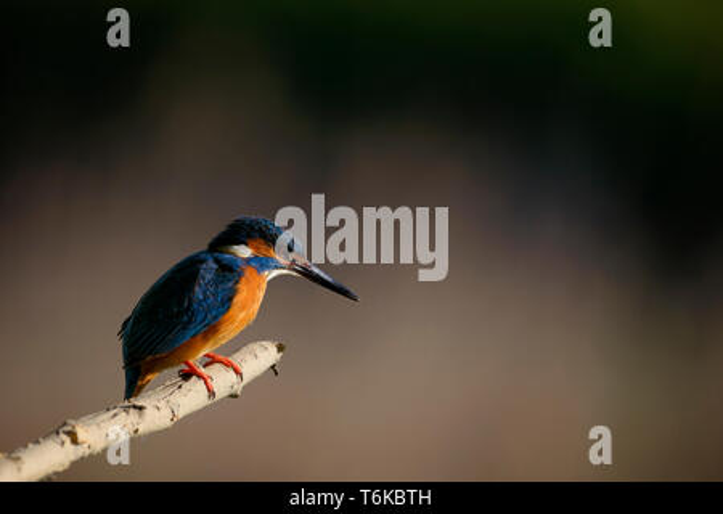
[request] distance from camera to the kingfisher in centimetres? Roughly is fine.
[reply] 56 cm
